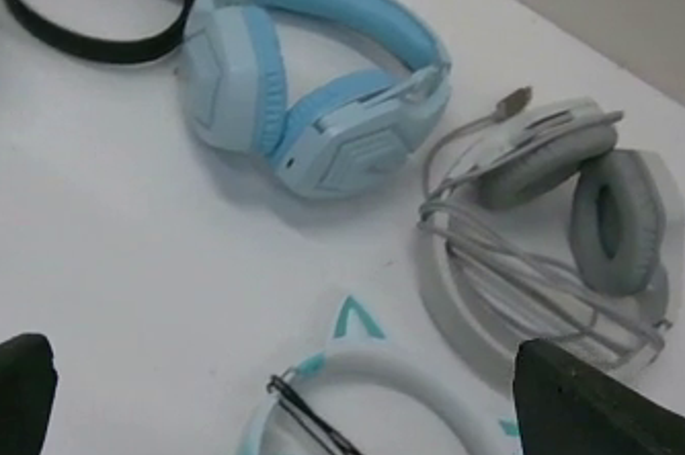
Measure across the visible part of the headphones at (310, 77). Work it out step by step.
Physical span ≈ 18.1 cm
Edge pixels: (193, 11), (422, 140)
Span in the image = √((422 − 193)² + (140 − 11)²) = 263 px
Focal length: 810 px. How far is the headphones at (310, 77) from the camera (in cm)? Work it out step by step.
Distance = focal length × physical span ÷ span in the image = 810 × 18.1 ÷ 263 = 55.7 cm
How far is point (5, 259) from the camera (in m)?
0.498
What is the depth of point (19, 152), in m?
0.536
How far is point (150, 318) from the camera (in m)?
0.509
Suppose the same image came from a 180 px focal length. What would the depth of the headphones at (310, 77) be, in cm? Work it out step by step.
Distance = focal length × physical span ÷ span in the image = 180 × 18.1 ÷ 263 = 12.4 cm
